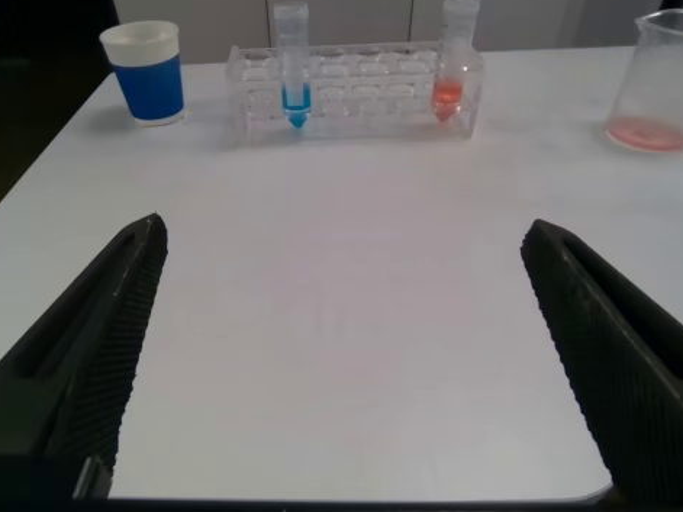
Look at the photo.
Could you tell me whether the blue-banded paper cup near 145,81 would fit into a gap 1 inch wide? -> no
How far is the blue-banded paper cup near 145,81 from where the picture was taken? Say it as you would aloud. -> nineteen inches
